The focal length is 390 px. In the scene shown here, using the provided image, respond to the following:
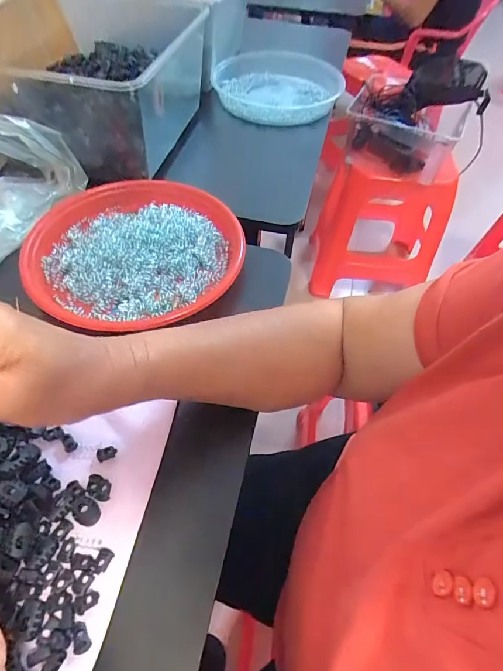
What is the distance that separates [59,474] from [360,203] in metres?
1.250

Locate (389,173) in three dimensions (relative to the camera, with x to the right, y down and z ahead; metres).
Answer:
(0.395, -0.465, 1.112)

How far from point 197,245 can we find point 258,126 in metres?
0.360

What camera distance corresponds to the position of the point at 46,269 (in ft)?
1.430

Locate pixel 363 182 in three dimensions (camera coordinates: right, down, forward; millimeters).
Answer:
(342, -467, 1184)

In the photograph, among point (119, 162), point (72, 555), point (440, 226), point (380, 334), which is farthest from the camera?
point (440, 226)

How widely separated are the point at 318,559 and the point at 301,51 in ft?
2.787

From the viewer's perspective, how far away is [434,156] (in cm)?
109.2

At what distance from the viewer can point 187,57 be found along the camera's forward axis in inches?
26.08

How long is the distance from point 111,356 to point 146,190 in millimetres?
340

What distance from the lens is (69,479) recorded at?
1.001 feet

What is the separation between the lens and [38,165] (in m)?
0.496

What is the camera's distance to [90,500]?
0.296 meters

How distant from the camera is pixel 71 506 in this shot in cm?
29.0

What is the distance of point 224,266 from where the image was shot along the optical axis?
458mm

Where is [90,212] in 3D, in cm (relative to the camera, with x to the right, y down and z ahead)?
(-20.6, -15.8, 49.6)

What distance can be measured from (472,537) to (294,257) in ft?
5.127

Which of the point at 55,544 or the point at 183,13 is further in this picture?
the point at 183,13

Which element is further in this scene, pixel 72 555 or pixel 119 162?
pixel 119 162

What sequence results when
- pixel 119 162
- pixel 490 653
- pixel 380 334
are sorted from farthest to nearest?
pixel 119 162, pixel 380 334, pixel 490 653

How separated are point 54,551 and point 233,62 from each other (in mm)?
815

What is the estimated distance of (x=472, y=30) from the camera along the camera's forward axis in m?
1.880

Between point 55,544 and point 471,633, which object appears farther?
point 55,544
